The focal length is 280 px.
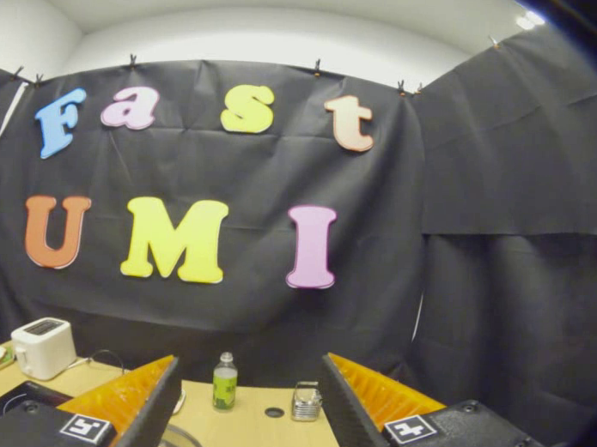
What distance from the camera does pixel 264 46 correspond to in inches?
44.35

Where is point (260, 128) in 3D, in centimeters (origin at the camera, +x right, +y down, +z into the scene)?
(-13.3, -42.5, 101.4)

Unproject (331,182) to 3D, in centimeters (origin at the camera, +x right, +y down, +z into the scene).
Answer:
(12.3, -17.3, 100.9)

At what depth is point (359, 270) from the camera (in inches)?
38.19

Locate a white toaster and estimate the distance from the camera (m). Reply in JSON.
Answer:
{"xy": [43, 347], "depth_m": 0.434}

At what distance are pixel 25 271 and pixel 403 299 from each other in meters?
1.468

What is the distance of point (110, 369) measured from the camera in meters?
0.606

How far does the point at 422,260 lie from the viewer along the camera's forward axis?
1.008m

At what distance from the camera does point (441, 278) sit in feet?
2.944

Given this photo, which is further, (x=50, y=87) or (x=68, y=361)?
(x=50, y=87)

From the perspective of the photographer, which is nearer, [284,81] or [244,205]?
[244,205]

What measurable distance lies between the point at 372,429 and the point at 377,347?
39.98 inches

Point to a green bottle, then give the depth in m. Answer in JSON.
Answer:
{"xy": [224, 382], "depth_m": 0.554}

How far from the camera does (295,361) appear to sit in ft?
2.854

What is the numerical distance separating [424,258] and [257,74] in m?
1.119

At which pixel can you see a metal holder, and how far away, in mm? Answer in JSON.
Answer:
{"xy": [305, 401], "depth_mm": 571}

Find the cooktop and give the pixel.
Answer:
(8, 401)

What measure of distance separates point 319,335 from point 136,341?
65.2 centimetres

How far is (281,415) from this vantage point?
571 millimetres

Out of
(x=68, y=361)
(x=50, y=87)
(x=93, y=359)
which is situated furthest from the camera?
(x=50, y=87)

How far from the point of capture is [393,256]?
997 millimetres
